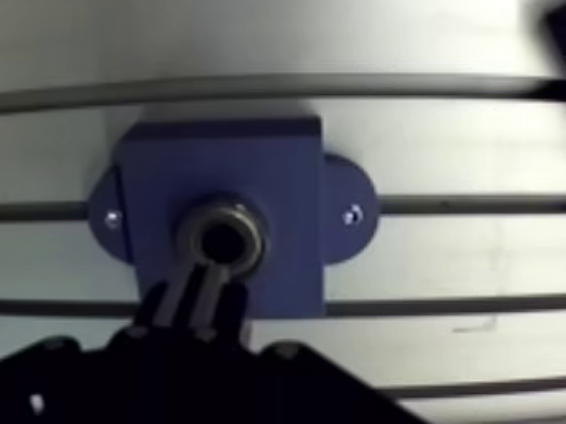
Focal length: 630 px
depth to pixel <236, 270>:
23.3 centimeters
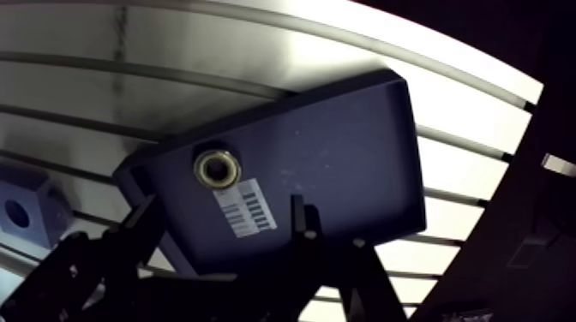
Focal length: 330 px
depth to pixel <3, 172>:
23.3 centimeters
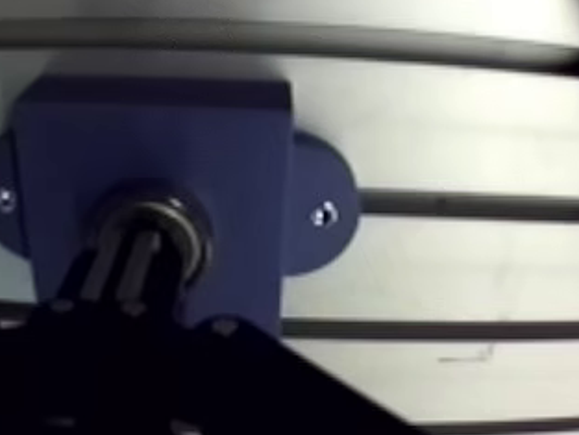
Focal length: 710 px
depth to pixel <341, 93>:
20.4 centimeters
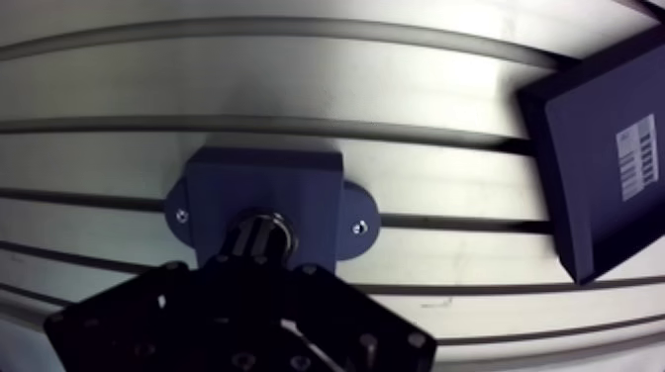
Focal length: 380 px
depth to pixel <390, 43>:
16.8 centimeters
